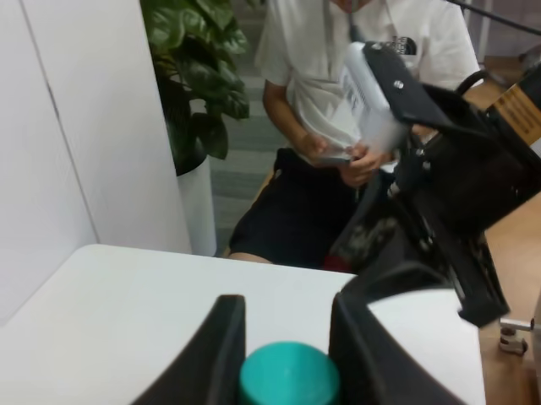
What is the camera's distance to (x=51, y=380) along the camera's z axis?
1.817 feet

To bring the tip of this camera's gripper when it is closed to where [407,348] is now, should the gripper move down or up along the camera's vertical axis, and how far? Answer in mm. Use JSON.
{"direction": "down", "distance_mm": 128}

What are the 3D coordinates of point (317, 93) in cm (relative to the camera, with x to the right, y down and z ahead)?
(10.4, -28.3, 128.6)

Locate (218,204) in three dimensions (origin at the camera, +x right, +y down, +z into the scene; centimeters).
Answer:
(-24.0, -0.6, 214.1)

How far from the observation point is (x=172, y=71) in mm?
1403

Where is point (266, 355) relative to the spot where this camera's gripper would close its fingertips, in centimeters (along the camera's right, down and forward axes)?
(-0.5, 0.2, -1.5)

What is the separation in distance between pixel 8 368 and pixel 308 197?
2.517ft

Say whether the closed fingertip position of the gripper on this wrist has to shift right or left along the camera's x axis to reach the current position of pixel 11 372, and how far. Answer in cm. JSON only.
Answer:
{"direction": "left", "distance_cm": 29.5}

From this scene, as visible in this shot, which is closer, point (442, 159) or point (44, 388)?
point (442, 159)

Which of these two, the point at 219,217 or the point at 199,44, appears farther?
the point at 219,217

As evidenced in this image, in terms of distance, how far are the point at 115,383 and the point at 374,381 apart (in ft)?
1.705

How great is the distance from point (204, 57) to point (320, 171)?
1.484 ft

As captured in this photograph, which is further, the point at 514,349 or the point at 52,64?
the point at 514,349

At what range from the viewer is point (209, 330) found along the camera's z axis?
0.101 m

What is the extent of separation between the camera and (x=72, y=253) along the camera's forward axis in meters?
0.765

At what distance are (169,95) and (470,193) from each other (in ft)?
3.985

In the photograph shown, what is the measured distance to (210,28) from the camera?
51.25 inches

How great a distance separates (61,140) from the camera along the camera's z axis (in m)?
0.733

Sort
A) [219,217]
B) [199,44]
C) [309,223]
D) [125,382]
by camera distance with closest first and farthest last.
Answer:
1. [125,382]
2. [309,223]
3. [199,44]
4. [219,217]

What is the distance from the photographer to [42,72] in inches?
26.92

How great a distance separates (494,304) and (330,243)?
922 mm

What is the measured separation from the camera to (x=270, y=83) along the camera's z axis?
1398mm

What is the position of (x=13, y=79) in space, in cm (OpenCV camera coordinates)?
(-31.8, -15.4, 62.9)

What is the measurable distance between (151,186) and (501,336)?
107.5 cm

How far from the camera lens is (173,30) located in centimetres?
118.7

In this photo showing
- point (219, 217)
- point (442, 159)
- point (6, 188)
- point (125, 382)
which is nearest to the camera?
point (442, 159)

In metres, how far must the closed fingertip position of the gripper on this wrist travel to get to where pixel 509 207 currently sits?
0.205
